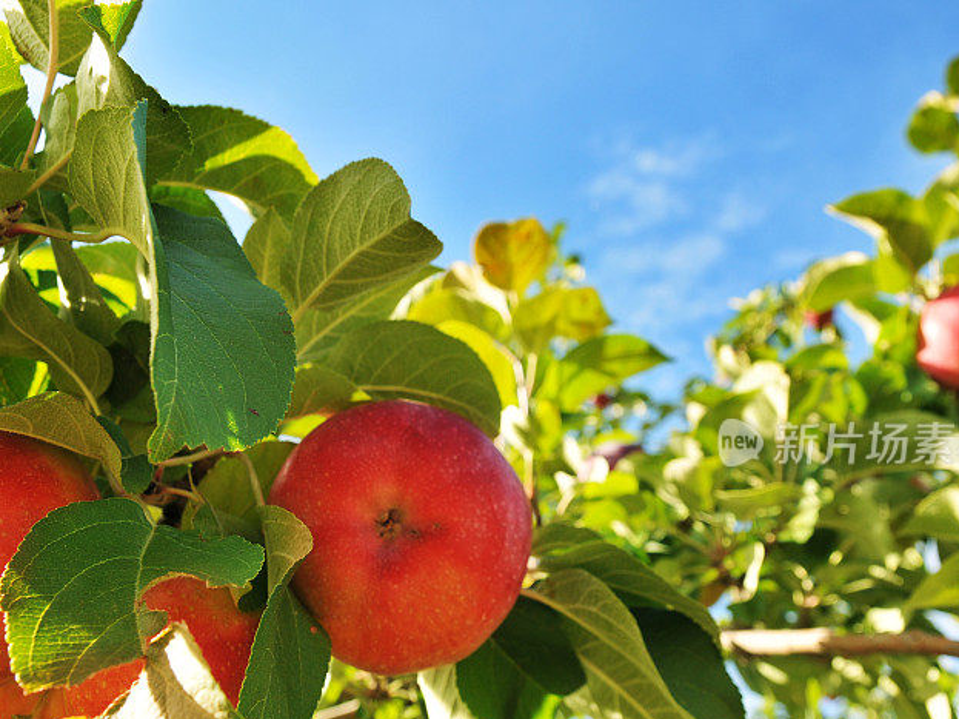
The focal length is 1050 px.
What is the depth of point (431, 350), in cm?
37.8
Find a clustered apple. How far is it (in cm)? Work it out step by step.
Location: (405, 533)
Endpoints: (368, 404), (439, 665)
Apparent span = sqrt((439 - 368)^2 + (665 - 404)^2) = 270 px
Physical span ≈ 8.7 cm
Depth = focal length * physical span / apparent span = 1050 * 8.7 / 270 = 33.8 cm
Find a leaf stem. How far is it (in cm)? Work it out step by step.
Location: (60, 233)
Endpoints: (8, 228), (114, 236)
Apparent span = sqrt((114 - 8)^2 + (236 - 228)^2) = 106 px
Physical span ≈ 2.9 cm
Depth = focal length * physical span / apparent span = 1050 * 2.9 / 106 = 28.7 cm
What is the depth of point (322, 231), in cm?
33.3
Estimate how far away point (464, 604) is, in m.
0.34
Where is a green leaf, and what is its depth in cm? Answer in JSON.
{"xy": [276, 670], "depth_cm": 27.7}
